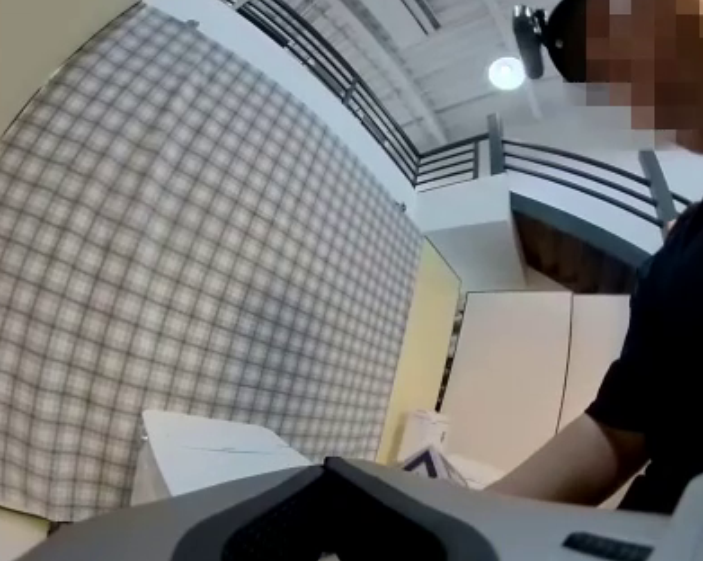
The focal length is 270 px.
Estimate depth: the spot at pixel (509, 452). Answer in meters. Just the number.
1.60
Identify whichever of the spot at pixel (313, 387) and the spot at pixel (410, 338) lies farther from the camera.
spot at pixel (410, 338)
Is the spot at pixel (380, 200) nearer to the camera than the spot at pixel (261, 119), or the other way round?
spot at pixel (261, 119)
